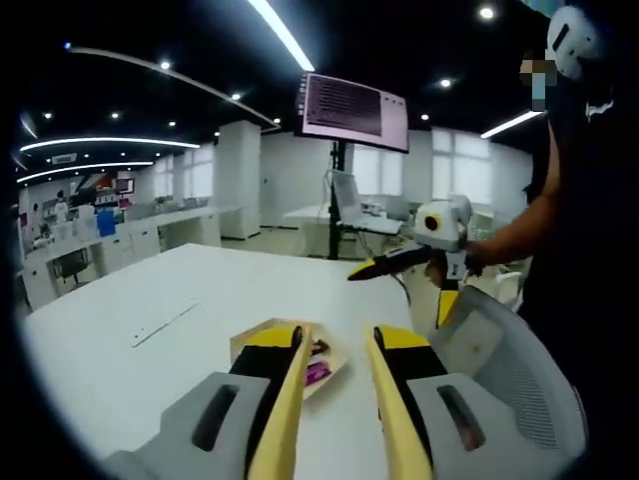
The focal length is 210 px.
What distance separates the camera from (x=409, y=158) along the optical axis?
4.220 meters

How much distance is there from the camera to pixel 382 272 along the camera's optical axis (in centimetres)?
32.3

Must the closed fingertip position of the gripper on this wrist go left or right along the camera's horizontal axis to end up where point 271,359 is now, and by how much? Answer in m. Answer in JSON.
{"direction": "left", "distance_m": 0.024}

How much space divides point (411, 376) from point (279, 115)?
5.037 metres

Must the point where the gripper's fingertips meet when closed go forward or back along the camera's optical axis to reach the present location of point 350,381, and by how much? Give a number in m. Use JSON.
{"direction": "forward", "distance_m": 0.169}

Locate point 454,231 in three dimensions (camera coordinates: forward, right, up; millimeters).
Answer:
(258, 166, 8)

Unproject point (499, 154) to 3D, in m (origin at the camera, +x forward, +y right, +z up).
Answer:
(3.689, 4.027, 2.014)

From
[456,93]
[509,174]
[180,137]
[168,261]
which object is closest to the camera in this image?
[168,261]

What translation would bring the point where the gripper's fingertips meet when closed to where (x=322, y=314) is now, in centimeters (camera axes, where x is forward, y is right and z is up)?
(37.6, -2.7, -14.2)

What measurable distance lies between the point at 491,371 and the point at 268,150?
17.562ft

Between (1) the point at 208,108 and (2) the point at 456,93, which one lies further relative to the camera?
(1) the point at 208,108

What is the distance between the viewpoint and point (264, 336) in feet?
0.301

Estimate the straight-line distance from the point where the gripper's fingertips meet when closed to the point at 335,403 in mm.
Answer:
236

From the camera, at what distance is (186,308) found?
0.453 meters

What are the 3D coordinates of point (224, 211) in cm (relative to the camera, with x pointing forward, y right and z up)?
(320.6, -187.1, 43.2)

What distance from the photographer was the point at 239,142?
12.552 feet

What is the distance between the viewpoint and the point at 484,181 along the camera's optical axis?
3904 millimetres

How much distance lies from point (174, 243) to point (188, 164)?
10.351 ft

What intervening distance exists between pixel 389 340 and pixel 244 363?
6.6 cm

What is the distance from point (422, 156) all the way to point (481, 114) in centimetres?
176.5

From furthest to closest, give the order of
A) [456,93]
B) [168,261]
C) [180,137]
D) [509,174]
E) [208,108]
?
[180,137] → [509,174] → [208,108] → [456,93] → [168,261]

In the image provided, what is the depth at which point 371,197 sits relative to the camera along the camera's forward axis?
4.369 metres

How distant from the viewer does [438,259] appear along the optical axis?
0.307 meters

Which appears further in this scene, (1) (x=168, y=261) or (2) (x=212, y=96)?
(2) (x=212, y=96)

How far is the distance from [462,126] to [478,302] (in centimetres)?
524.1

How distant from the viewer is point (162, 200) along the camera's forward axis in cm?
398.3

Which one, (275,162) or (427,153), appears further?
(275,162)
